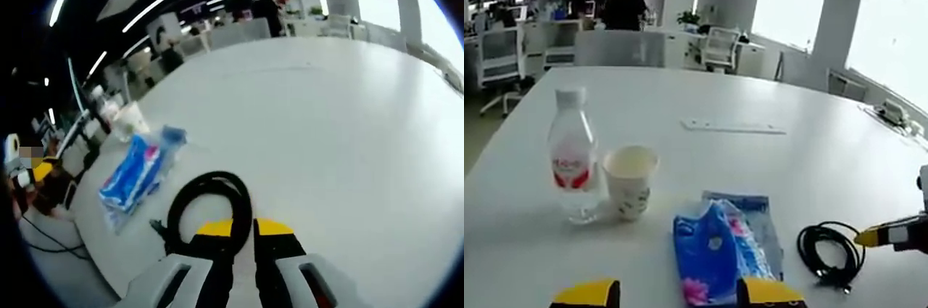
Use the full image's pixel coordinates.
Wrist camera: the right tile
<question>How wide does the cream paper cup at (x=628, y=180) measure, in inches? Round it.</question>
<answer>Approximately 2 in.</answer>
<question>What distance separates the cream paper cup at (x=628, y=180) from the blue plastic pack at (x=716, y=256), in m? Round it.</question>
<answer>Approximately 0.13 m.</answer>
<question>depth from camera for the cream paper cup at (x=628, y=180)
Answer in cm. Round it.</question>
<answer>Approximately 28 cm.</answer>
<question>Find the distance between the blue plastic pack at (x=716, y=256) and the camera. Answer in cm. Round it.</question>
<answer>Approximately 27 cm.</answer>
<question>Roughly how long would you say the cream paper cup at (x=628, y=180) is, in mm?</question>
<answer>Approximately 95 mm.</answer>
